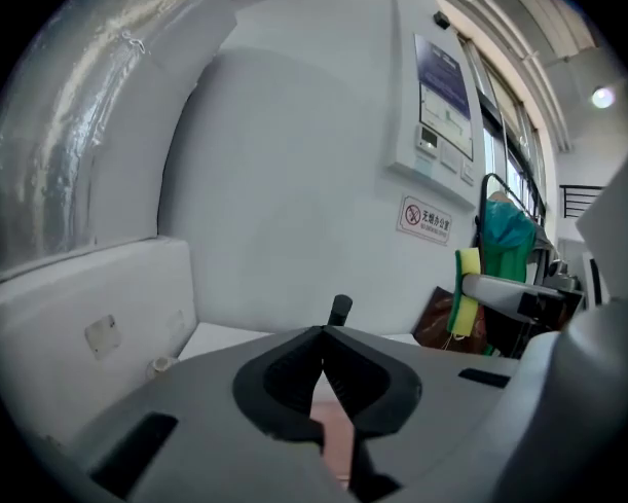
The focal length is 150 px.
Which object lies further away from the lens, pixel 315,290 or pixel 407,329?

pixel 407,329

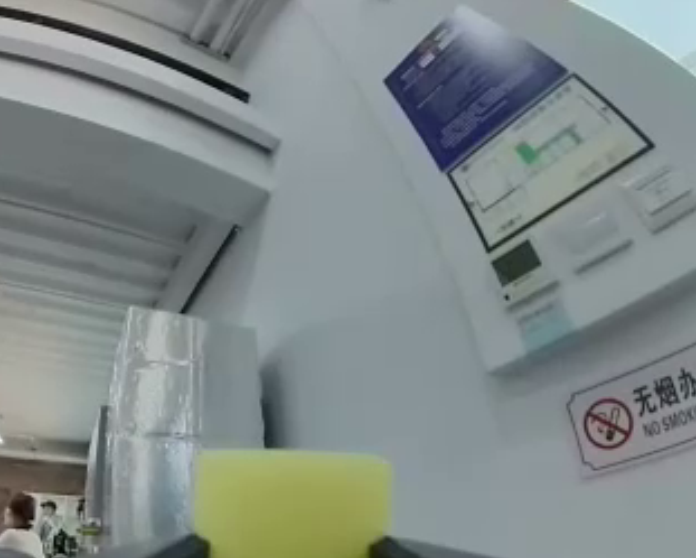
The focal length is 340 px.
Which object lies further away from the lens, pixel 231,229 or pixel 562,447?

pixel 231,229

